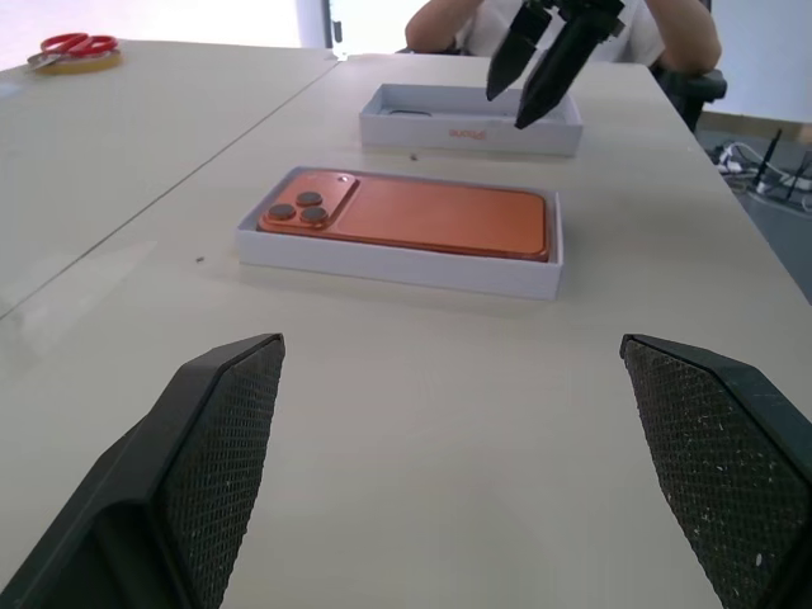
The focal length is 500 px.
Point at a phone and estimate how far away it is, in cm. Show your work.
Pixel: (378, 209)
Edges: (273, 198), (546, 228)
Apparent span = √((546 - 273)² + (228 - 198)²) = 275 px
True span ≈ 15.7 cm
Distance = focal length × true span / apparent span = 500 × 15.7 / 275 = 28.5 cm
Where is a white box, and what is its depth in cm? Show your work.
Pixel: (412, 127)
Edges: (361, 112), (581, 124)
Apparent span = √((581 - 361)² + (124 - 112)²) = 220 px
True span ≈ 18.5 cm
Distance = focal length × true span / apparent span = 500 × 18.5 / 220 = 42.0 cm
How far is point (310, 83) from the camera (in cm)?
57.4
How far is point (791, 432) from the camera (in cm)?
6.3
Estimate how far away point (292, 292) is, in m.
0.258
